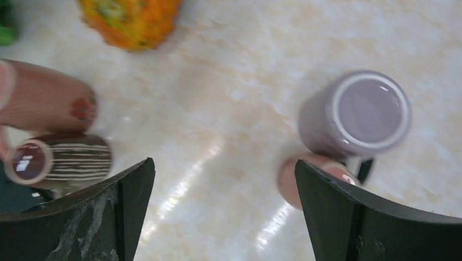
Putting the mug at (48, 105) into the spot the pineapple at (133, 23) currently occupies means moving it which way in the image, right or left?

Right

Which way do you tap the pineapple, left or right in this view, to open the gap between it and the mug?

Right

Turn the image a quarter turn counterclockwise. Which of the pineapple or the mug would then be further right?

The mug

